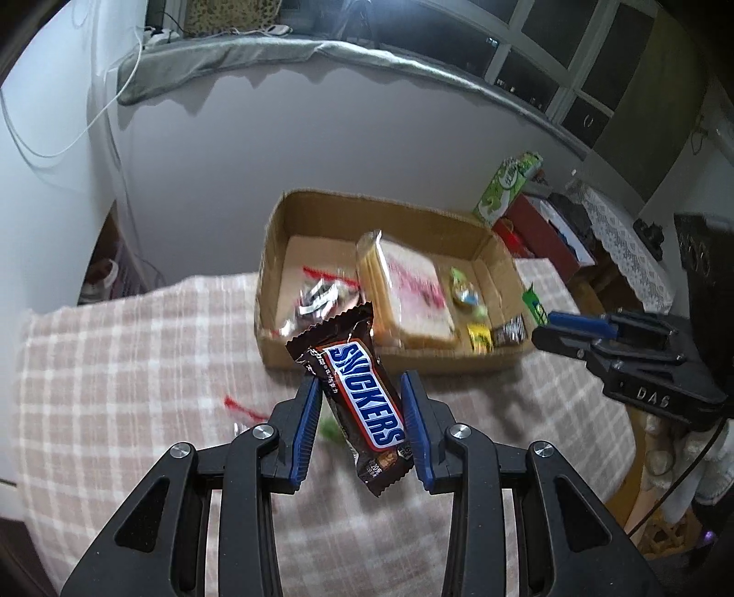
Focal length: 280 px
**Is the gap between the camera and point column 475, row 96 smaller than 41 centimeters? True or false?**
false

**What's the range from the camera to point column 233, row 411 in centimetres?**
19.6 centimeters

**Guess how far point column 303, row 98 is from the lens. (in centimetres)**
45.5 centimeters

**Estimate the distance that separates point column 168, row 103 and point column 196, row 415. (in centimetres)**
56.2 centimeters

